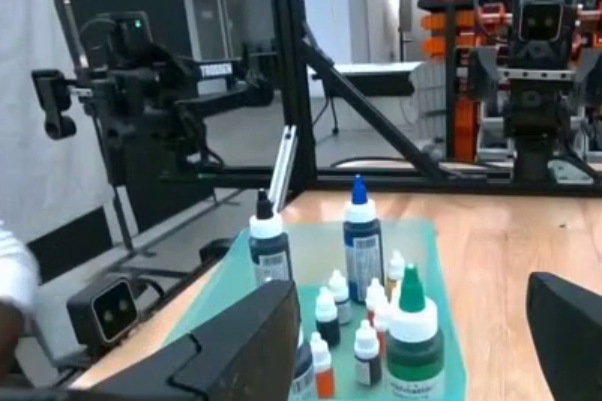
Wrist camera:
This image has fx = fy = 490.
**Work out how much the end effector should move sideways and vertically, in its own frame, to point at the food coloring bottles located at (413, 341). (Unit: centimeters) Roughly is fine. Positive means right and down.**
1, 10

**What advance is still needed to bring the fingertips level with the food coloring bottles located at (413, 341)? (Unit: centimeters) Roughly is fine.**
12

